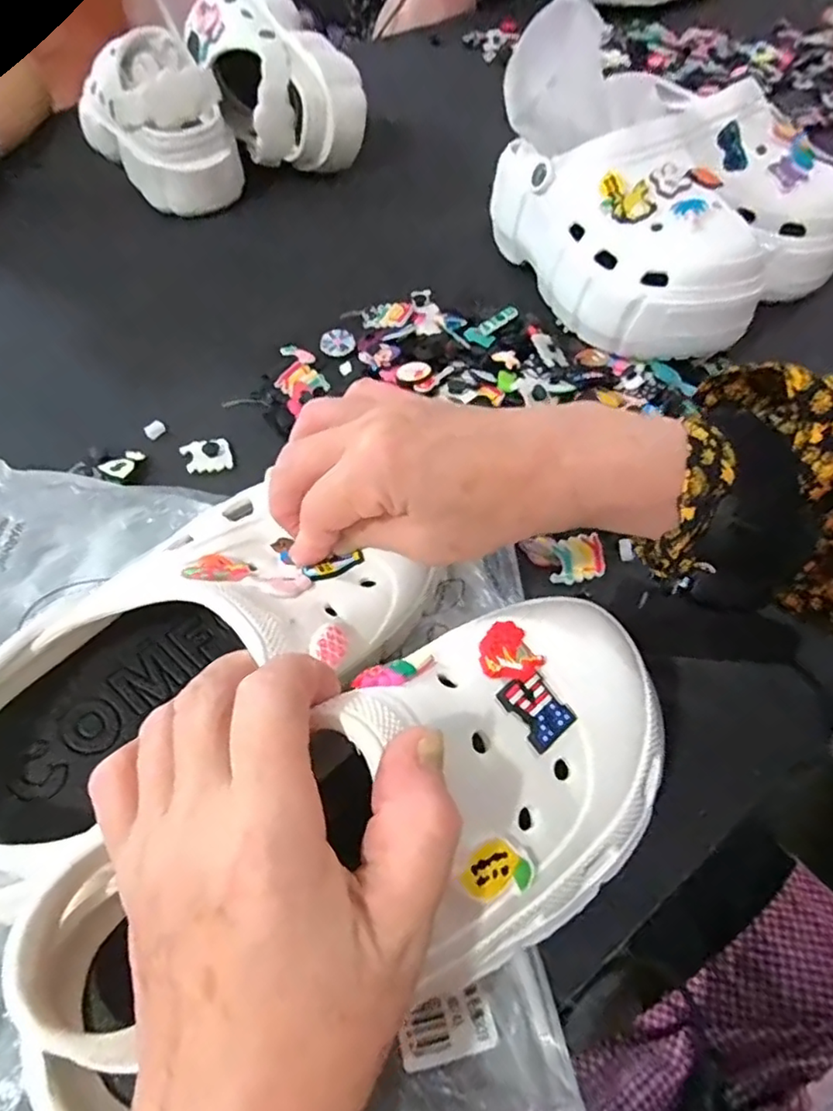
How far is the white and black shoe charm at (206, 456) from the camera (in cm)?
40.4
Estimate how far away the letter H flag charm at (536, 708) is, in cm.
21.8
